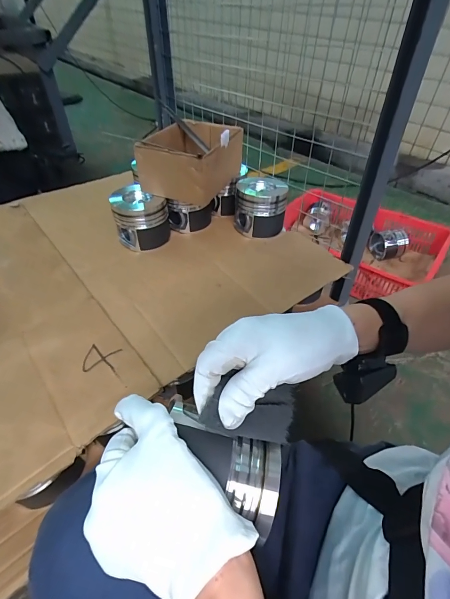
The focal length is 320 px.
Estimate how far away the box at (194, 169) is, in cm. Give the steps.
Edge pixels: (134, 157), (242, 157)
True size ≈ 22.4 cm
Size in the image = 242 − 134 = 108 px
Depth = focal length × true size / size in the image = 320 × 22.4 / 108 = 66.4 cm
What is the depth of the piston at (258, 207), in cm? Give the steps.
Edge pixels: (261, 177), (261, 238)
True size ≈ 13.6 cm
Size in the image = 238 − 177 = 61 px
Depth = focal length × true size / size in the image = 320 × 13.6 / 61 = 71.3 cm
